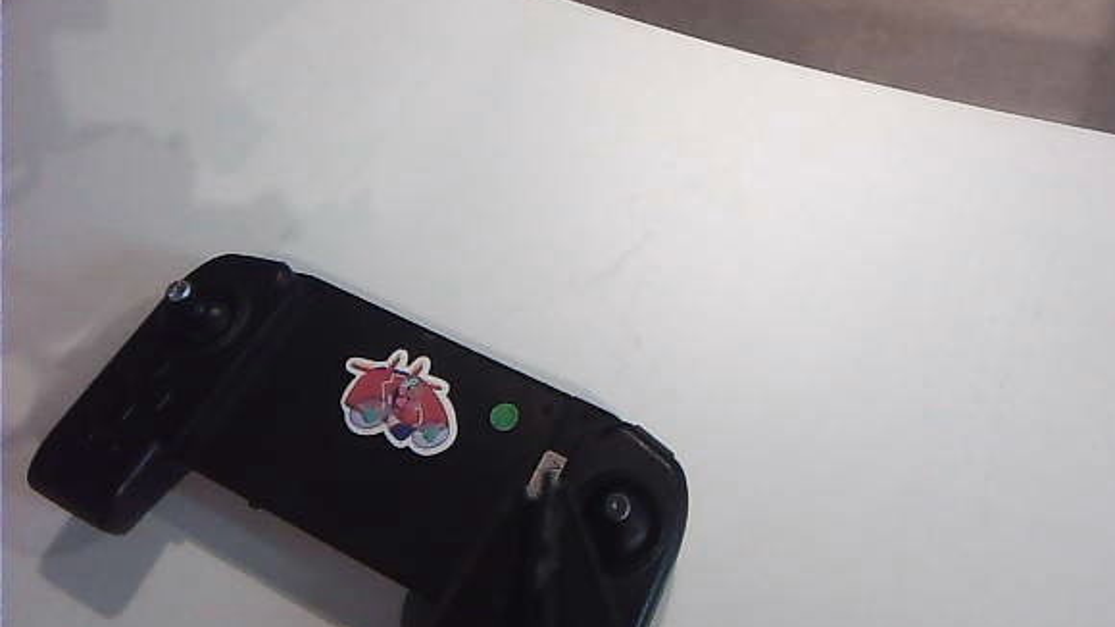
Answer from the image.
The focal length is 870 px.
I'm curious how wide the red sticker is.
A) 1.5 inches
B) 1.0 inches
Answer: A
